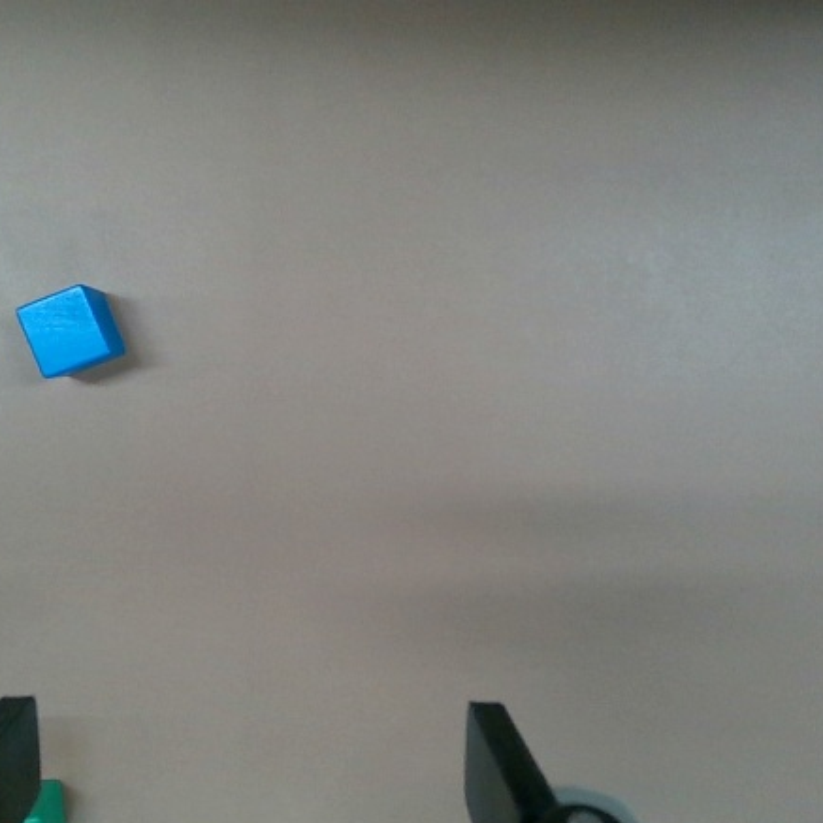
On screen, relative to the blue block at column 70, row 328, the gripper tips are lower.
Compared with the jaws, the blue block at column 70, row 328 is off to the left.
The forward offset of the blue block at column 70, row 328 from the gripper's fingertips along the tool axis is 32.7 cm.
